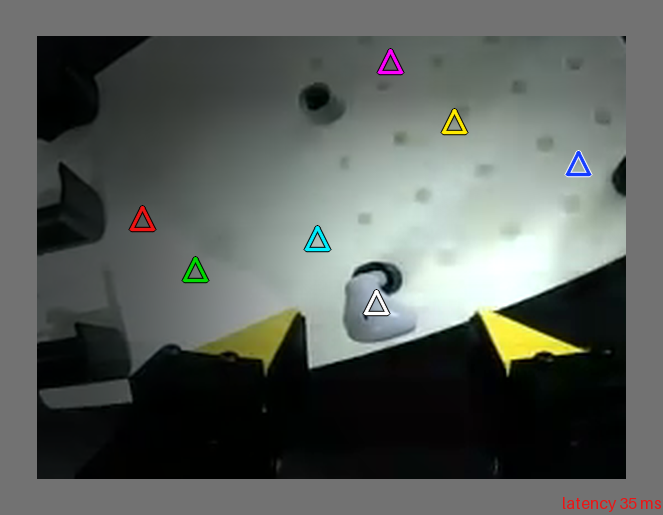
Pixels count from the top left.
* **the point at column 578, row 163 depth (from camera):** 12.1 centimeters
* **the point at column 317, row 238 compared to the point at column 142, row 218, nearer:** The point at column 317, row 238
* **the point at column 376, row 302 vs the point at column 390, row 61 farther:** The point at column 390, row 61
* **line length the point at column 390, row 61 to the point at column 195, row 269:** 10.3 centimeters
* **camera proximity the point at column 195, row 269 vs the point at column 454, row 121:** The point at column 454, row 121
